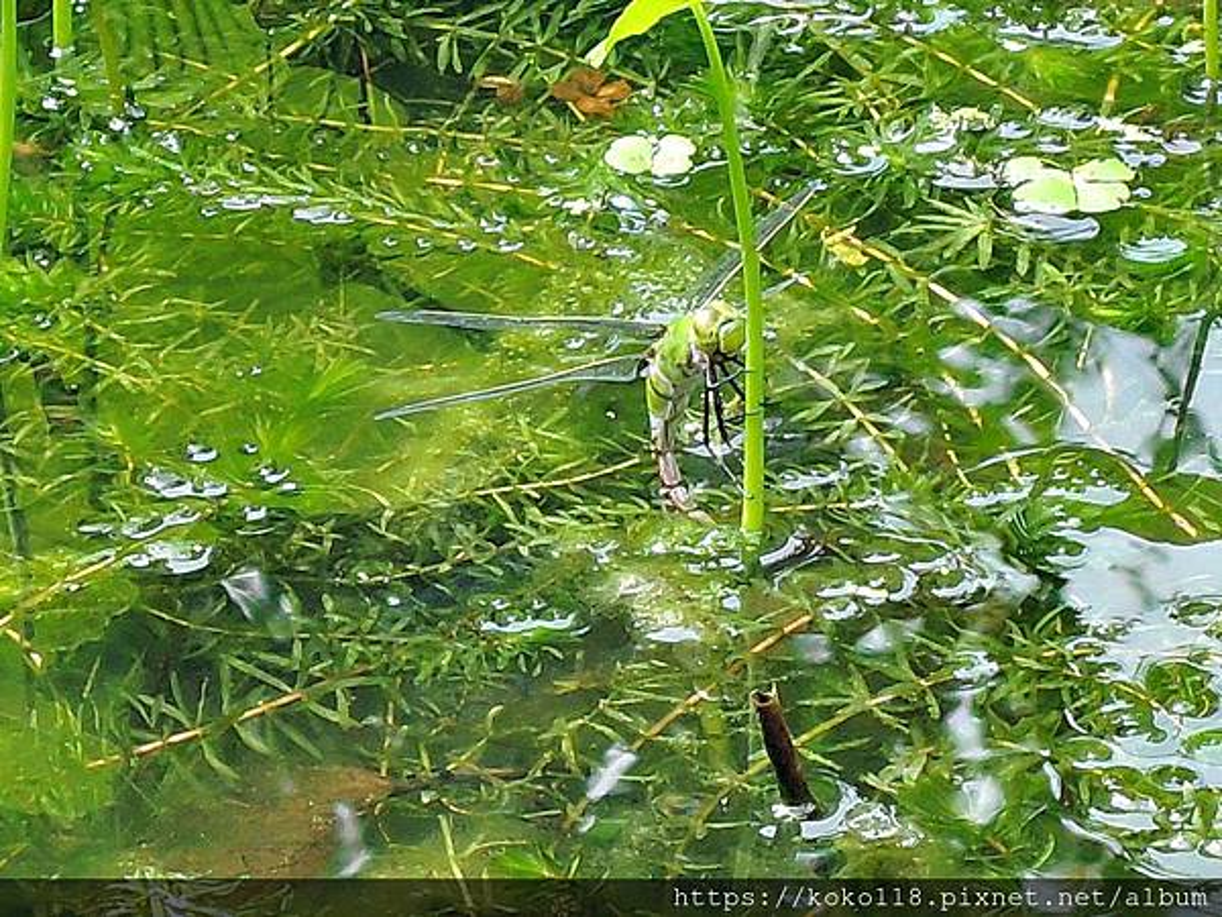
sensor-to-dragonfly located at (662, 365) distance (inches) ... 16.7
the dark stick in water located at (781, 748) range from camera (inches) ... 15.1
